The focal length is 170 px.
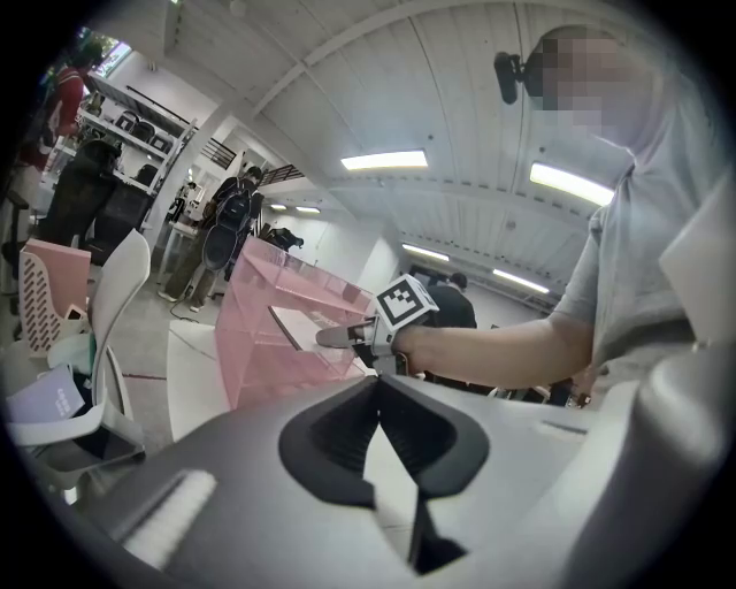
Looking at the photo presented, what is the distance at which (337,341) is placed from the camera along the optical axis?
27.2 cm

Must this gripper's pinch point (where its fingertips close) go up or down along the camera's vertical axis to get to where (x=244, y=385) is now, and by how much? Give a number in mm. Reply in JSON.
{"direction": "down", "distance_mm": 88}

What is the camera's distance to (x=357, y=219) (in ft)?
14.13

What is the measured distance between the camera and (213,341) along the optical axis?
341 millimetres

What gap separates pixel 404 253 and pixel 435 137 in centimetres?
363.8

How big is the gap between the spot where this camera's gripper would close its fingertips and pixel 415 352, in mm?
149

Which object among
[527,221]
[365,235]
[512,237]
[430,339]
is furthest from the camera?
[365,235]

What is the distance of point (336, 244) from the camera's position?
14.661ft

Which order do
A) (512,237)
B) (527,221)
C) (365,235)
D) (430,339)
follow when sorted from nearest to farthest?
(430,339), (527,221), (512,237), (365,235)

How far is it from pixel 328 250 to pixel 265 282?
15.018ft

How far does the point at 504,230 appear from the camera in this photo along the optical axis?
2.37 m

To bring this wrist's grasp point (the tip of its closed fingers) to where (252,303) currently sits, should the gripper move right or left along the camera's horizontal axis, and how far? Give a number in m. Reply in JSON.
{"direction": "left", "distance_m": 0.192}

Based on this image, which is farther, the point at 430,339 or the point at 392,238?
the point at 392,238

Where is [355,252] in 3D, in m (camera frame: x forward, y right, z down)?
(4.193, -0.378, -0.980)

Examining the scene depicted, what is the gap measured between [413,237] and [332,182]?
239.1 centimetres

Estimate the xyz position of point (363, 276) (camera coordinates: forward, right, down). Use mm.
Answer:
(4150, -176, -375)

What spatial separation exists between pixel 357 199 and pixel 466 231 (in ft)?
8.22

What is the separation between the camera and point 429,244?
163.81 inches

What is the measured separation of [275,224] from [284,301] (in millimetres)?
7109

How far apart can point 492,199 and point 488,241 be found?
1.35 metres

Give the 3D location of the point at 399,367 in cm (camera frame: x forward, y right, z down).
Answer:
(24.5, 4.2, 11.3)

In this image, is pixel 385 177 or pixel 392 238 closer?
pixel 385 177

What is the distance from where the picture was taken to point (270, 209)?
6.21 meters

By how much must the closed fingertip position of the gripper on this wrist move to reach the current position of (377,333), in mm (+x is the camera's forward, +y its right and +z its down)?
(136, 1, 6)

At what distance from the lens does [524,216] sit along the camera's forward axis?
72.54 inches

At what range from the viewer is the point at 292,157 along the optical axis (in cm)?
260.0

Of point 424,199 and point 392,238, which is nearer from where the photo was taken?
point 424,199
